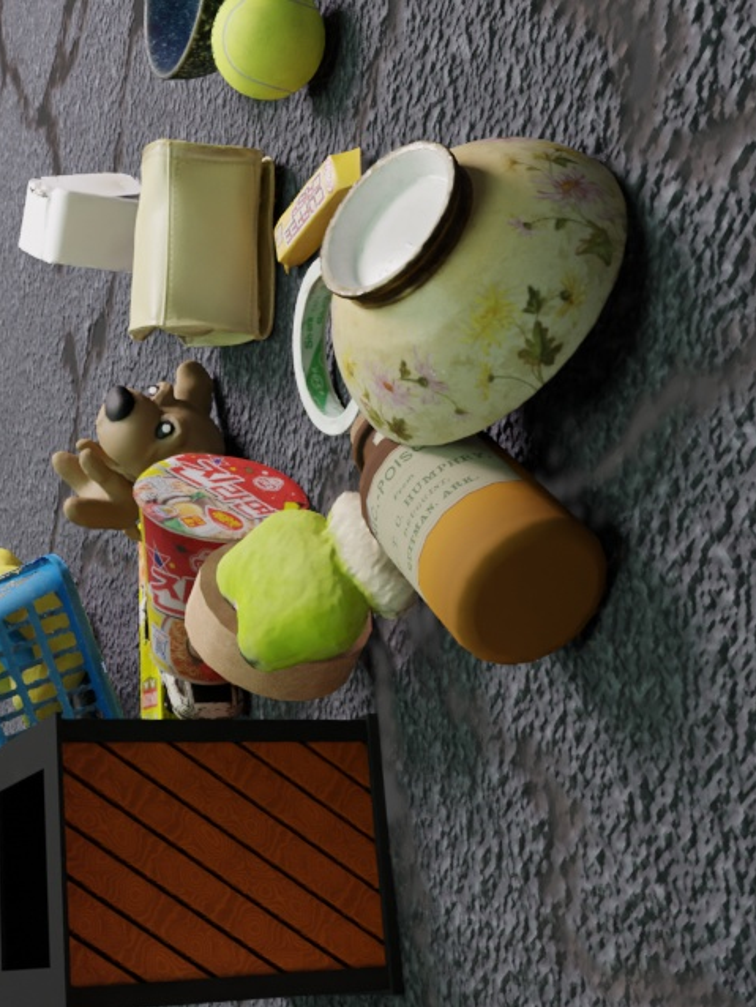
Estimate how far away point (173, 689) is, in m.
0.904
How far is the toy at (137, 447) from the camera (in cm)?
93.5
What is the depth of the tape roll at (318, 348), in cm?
76.8
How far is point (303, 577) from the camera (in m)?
0.677
